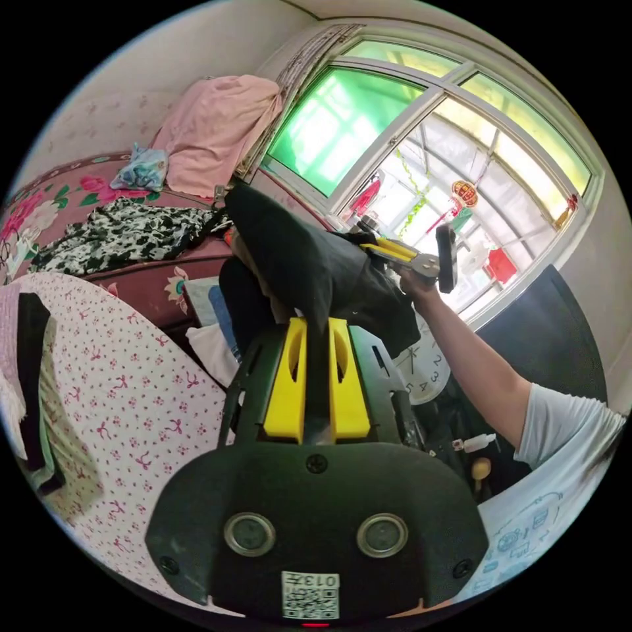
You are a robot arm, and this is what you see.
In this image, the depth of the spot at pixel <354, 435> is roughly 2 inches.
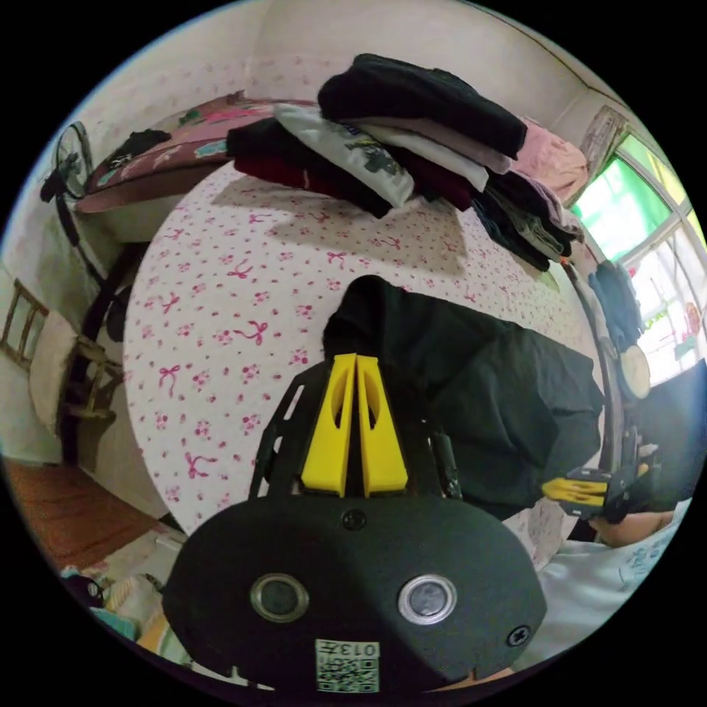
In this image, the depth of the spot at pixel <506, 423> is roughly 10 inches.
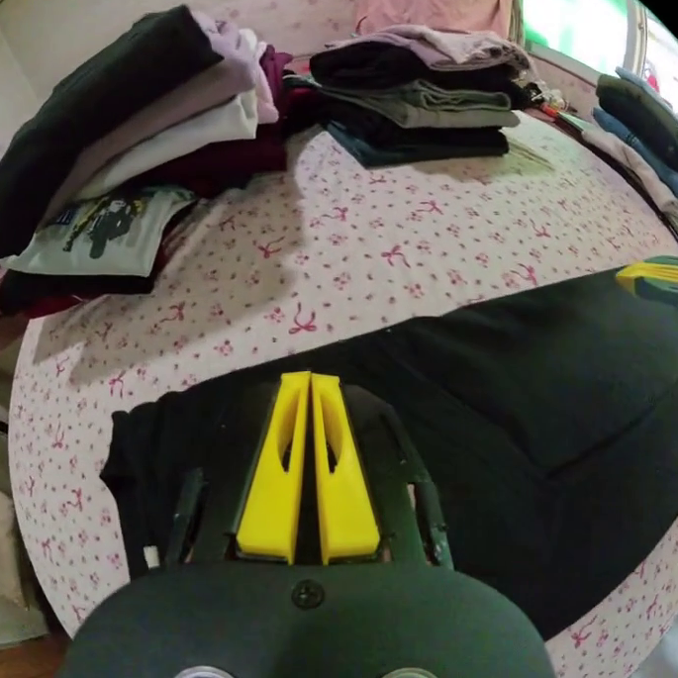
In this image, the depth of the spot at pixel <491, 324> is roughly 9 inches.
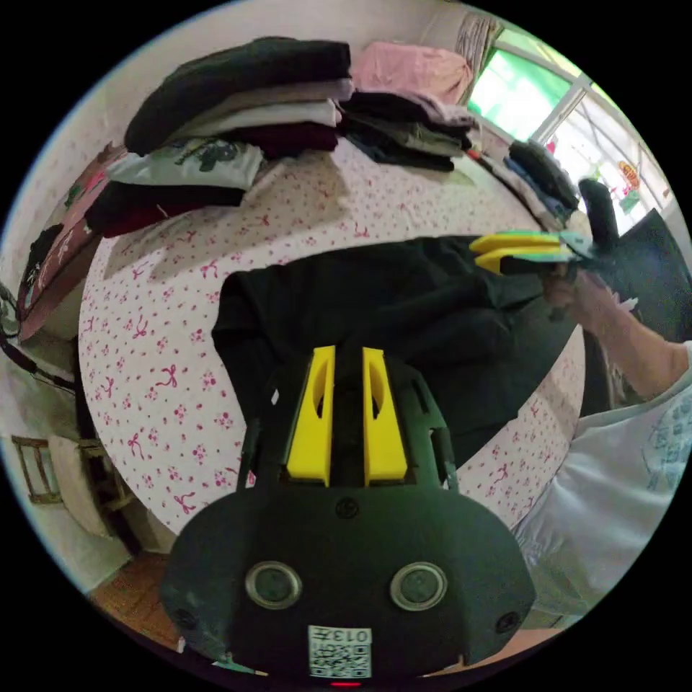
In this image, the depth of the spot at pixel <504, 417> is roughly 9 inches.
